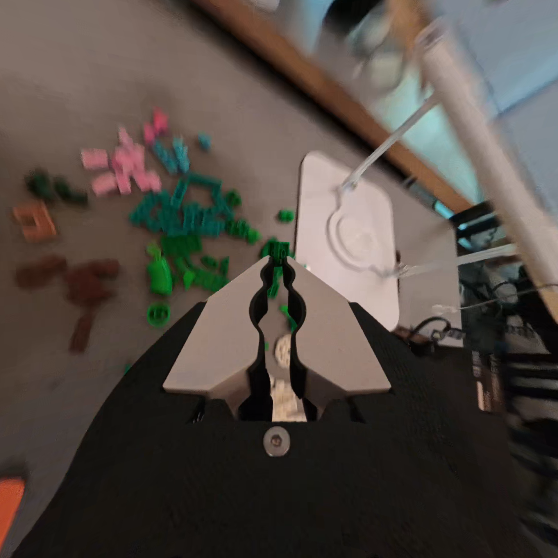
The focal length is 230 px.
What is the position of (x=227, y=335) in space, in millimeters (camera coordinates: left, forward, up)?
(18, 81, -20)

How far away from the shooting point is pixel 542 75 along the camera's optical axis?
14.3cm

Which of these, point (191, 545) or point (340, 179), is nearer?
point (191, 545)

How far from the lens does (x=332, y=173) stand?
32.8cm

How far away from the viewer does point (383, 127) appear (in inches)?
13.97

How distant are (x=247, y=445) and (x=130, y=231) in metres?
0.20

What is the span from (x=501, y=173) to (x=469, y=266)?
234.7cm

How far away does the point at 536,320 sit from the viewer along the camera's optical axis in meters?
1.41

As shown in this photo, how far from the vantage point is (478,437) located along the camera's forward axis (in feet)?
0.92

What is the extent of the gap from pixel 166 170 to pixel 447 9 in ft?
0.78

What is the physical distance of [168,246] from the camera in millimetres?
197

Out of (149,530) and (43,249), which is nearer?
(149,530)

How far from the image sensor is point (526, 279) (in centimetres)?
149.3

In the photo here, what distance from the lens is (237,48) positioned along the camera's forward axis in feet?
1.02

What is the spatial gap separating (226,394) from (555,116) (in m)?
0.24

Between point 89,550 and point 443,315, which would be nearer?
point 89,550

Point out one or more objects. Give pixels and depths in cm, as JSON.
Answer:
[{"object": "white base plate", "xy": [350, 242], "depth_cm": 29.6}, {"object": "small green brick", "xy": [279, 249], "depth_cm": 15.3}, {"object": "table", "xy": [75, 75], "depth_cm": 20.3}]

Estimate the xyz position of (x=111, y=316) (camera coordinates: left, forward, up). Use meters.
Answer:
(0.121, 0.169, -0.027)
